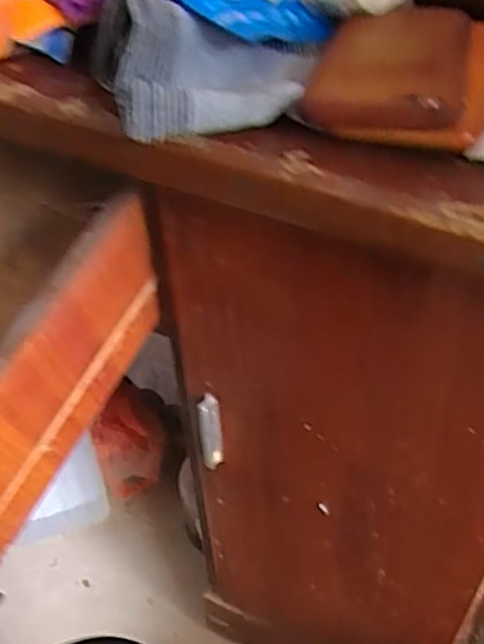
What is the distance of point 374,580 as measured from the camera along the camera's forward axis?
1.761ft

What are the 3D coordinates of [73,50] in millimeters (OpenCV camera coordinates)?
(-89, -145, 381)

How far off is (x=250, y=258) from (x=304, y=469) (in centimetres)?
18.7

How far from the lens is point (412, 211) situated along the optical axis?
0.282 m

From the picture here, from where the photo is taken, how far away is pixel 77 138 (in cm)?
36.3

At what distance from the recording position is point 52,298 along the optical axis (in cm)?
37.7

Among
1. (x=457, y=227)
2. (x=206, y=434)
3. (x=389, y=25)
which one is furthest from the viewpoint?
(x=206, y=434)

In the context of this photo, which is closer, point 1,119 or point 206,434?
point 1,119

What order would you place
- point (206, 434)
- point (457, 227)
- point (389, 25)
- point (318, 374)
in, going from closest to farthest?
point (457, 227) < point (389, 25) < point (318, 374) < point (206, 434)

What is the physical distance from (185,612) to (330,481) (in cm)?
46.6

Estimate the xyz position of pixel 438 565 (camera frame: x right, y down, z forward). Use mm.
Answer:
(159, 197, 478)

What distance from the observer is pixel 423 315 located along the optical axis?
341mm

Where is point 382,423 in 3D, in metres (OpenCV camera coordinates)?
(0.096, 0.070, 0.421)

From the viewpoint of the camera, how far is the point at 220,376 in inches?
19.18

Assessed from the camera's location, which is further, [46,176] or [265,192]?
[46,176]

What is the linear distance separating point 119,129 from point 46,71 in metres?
0.064

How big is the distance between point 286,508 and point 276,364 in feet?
0.526

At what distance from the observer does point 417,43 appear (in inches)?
13.71

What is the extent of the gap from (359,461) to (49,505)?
54.7 cm

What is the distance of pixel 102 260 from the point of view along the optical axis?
1.321 feet

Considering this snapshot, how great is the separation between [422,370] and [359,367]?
1.80 inches

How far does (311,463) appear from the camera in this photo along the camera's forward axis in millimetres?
480

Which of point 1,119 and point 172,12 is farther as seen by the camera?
point 1,119
